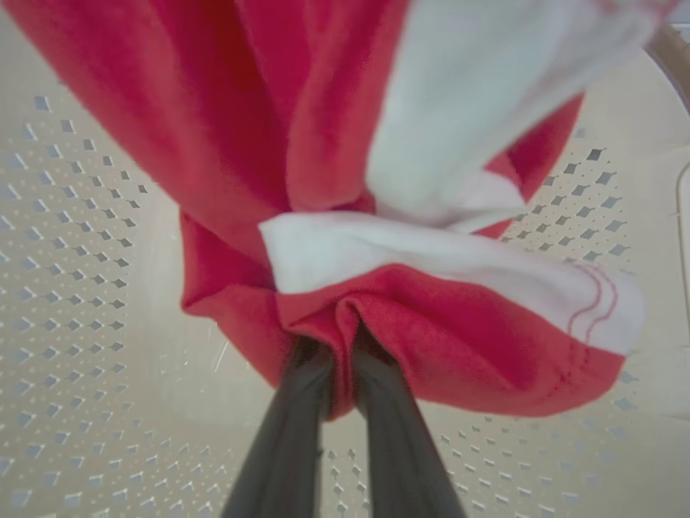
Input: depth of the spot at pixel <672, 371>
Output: Maybe 13 centimetres.
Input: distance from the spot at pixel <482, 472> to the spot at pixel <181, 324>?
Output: Just about 17 centimetres.
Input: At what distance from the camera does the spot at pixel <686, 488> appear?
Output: About 11 centimetres from the camera.
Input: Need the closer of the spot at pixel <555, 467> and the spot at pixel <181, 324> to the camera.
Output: Pretty sure it's the spot at pixel <555, 467>.
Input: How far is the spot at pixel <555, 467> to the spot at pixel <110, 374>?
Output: Around 21 centimetres.
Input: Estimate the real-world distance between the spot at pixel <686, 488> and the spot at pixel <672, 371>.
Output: I get 4 centimetres.
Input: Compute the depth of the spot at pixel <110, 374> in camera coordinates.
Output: Maybe 17 centimetres.
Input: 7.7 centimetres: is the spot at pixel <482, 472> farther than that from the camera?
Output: yes
